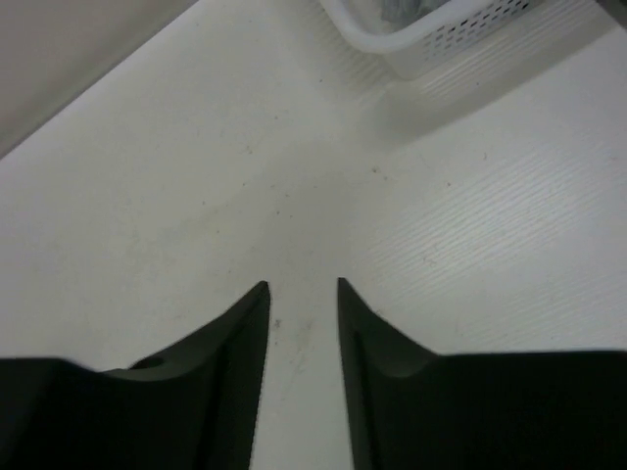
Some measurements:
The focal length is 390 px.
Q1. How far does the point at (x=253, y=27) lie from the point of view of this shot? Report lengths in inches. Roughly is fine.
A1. I'd say 18 in.

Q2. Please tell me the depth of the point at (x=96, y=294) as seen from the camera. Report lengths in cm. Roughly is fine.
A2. Depth: 46 cm.

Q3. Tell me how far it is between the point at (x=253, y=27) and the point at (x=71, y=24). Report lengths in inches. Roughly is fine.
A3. 10 in

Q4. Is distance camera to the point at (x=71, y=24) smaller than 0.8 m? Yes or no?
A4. Yes.

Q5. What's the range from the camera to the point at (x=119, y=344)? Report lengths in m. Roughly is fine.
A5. 0.43 m from the camera.

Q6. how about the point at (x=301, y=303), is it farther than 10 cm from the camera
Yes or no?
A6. Yes.

